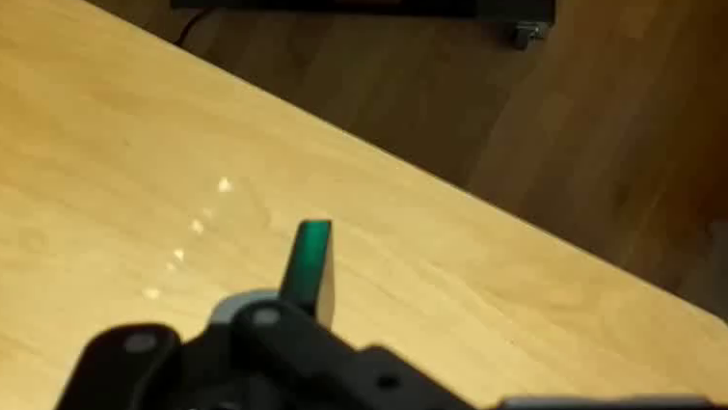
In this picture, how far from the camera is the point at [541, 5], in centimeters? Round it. 116
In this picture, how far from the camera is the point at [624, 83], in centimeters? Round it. 125
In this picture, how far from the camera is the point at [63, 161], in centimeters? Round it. 53
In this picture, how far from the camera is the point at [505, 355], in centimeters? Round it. 55
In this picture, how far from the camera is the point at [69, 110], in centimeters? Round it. 52
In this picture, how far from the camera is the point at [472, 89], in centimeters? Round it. 125
